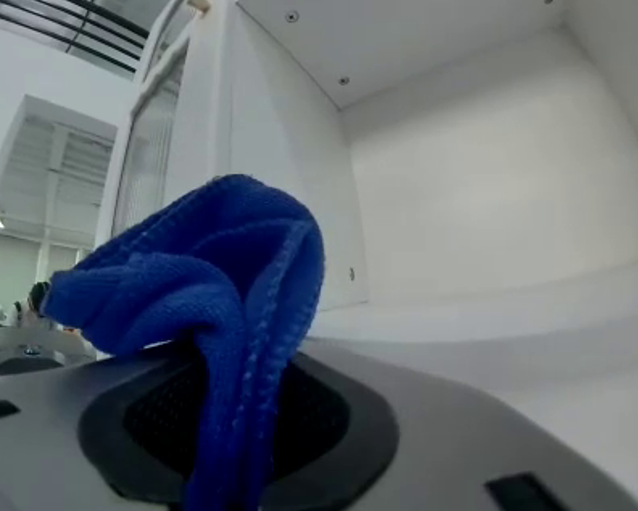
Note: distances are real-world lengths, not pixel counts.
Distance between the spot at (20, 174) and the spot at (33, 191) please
0.442 m
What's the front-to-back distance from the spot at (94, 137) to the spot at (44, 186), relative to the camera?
0.461 m
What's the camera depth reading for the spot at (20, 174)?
1.231 m
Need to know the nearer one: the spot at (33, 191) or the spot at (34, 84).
the spot at (34, 84)
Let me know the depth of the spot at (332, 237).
0.256 m
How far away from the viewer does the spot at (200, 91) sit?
0.137 m
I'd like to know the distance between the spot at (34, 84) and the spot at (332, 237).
1.917 m
